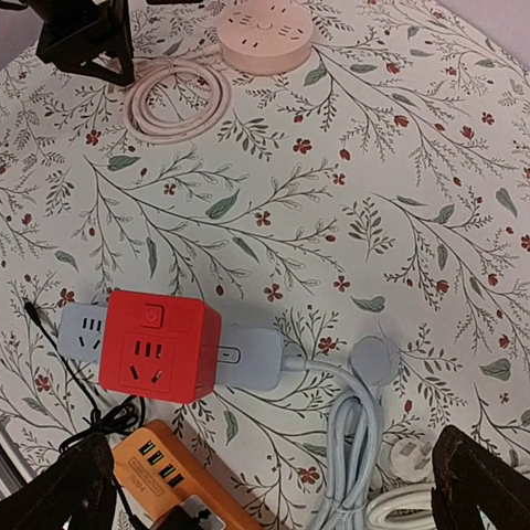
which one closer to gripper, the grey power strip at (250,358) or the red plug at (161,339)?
red plug

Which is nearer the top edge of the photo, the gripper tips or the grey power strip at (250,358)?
the grey power strip at (250,358)

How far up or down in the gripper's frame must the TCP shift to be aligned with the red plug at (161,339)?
down 3.5 cm

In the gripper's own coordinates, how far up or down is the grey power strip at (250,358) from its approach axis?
down 7.9 cm

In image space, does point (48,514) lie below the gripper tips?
yes

